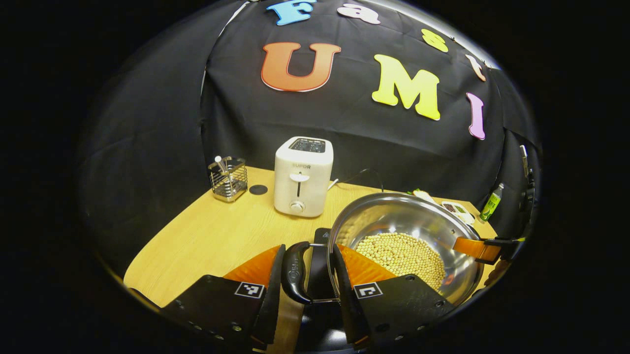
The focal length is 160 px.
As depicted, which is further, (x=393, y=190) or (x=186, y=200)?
(x=393, y=190)

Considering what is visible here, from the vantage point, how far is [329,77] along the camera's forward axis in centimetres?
46.6

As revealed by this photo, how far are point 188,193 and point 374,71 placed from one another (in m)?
0.93

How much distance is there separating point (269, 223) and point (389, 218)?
0.750 ft

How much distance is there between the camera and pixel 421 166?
57.9 centimetres

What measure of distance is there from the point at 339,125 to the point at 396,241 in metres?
0.47

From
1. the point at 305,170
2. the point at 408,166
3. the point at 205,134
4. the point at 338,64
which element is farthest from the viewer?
the point at 408,166

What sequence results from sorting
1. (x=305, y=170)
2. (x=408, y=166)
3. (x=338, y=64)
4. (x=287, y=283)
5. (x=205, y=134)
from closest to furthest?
(x=287, y=283) < (x=305, y=170) < (x=338, y=64) < (x=205, y=134) < (x=408, y=166)

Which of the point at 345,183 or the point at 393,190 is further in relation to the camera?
the point at 393,190

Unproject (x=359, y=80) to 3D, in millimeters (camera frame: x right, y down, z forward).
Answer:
(173, -423, 466)

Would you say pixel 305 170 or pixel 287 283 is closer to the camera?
pixel 287 283

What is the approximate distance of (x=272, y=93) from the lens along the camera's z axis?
478 mm

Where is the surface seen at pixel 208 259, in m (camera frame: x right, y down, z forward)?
(-0.171, 0.149, 0.182)

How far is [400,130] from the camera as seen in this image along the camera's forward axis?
0.53 m

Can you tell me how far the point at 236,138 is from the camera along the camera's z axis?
0.55 m

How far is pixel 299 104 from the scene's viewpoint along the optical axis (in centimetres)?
50.2

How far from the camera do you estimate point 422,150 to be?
0.55 meters

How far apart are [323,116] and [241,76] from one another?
376mm

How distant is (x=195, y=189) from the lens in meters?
0.52

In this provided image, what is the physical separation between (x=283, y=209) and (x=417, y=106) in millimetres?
670

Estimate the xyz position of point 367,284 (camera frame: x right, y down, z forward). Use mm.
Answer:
(32, 70, 68)

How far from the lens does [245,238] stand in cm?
24.9

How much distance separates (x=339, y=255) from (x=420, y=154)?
0.65m
